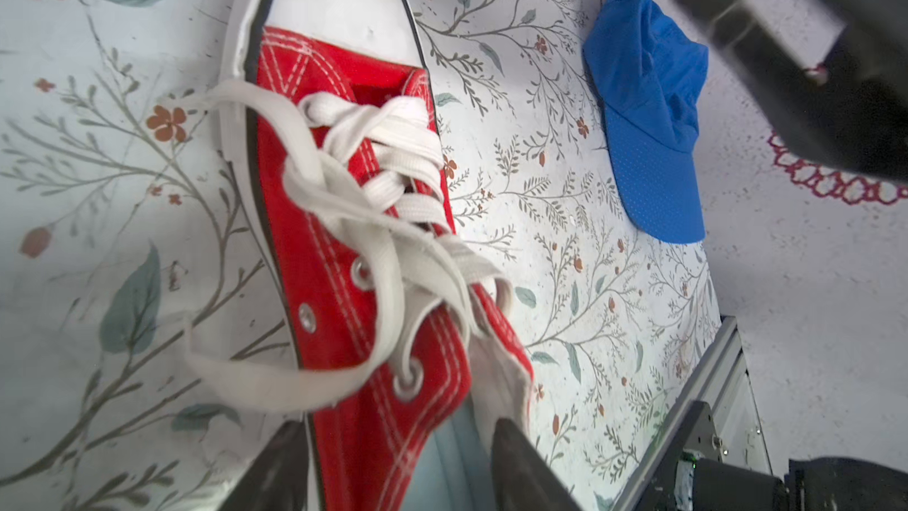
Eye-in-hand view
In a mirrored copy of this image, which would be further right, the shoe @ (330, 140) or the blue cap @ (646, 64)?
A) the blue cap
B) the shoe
B)
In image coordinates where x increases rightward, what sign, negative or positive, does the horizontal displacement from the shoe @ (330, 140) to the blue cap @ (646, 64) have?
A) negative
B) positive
B)
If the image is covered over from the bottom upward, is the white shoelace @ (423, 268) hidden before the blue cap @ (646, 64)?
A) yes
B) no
A)
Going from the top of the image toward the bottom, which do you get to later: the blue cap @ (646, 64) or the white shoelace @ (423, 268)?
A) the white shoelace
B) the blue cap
A)
